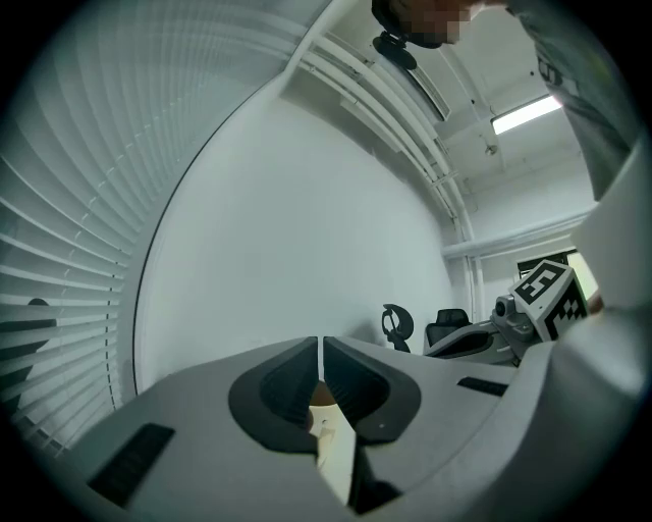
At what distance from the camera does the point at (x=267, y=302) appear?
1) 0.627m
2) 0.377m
1
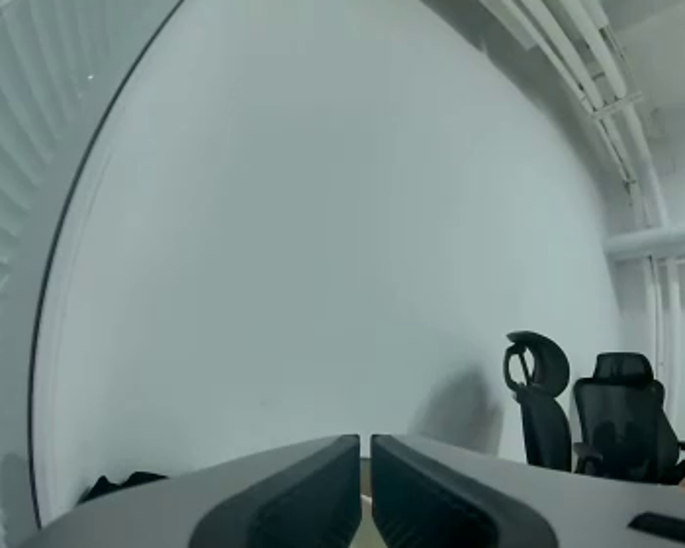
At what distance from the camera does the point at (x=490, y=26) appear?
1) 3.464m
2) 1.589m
2
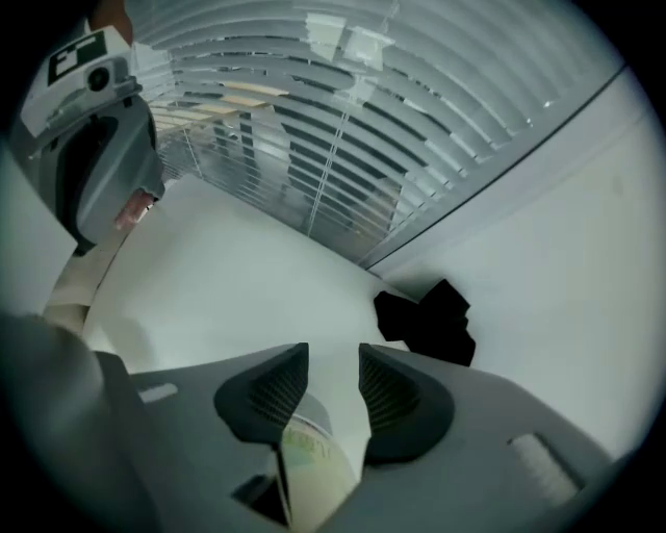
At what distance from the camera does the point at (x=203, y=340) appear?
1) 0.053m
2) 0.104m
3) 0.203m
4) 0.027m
3
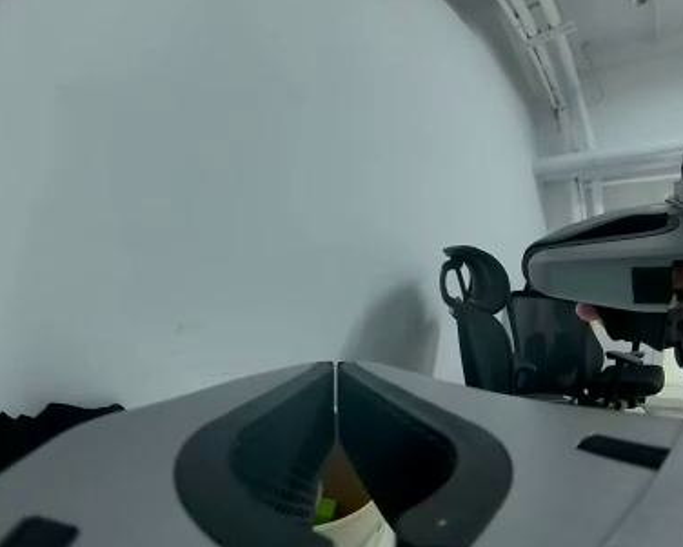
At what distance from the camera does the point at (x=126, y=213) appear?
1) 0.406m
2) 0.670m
1
